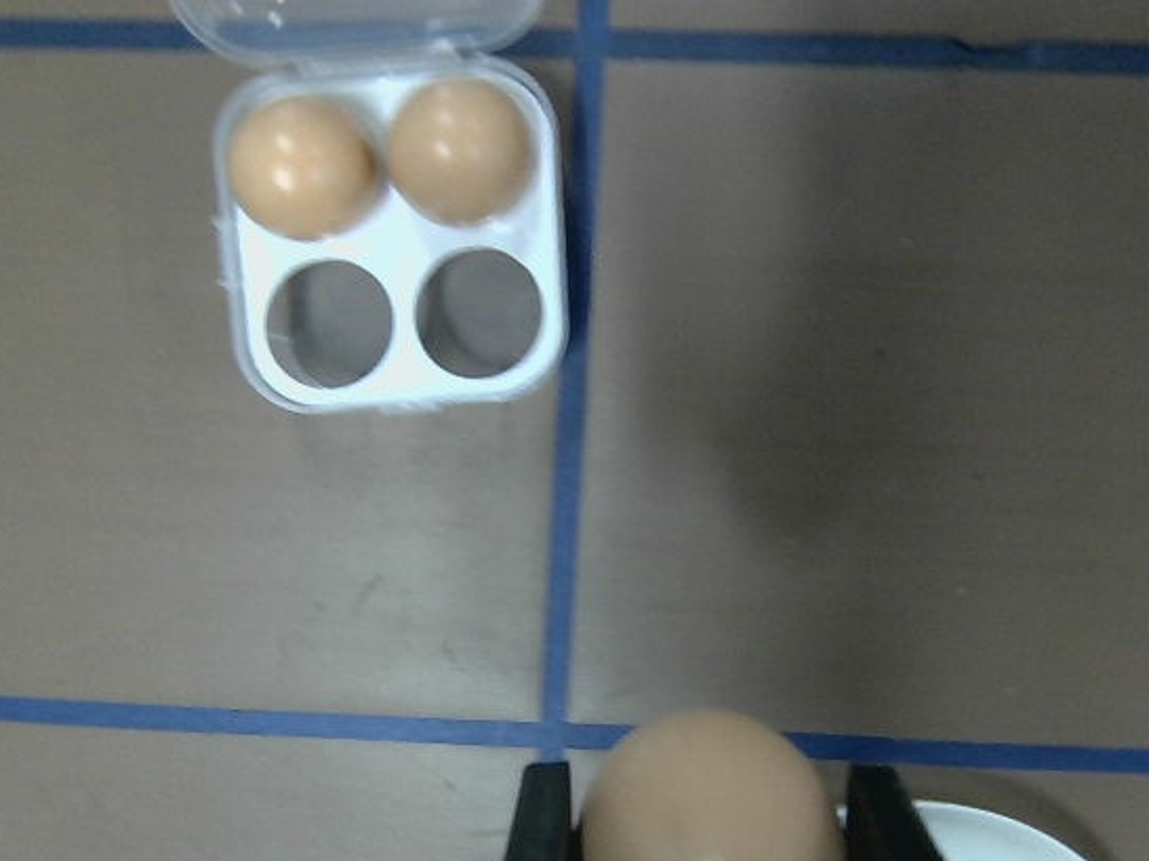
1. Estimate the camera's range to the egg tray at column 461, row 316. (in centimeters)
Somewhere near 32.0 centimeters.
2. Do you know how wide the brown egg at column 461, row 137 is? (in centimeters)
Something like 4.0 centimeters.
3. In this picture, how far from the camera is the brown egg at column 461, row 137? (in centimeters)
26.5 centimeters from the camera.
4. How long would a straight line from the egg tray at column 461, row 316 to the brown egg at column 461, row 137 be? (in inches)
About 2.7 inches.
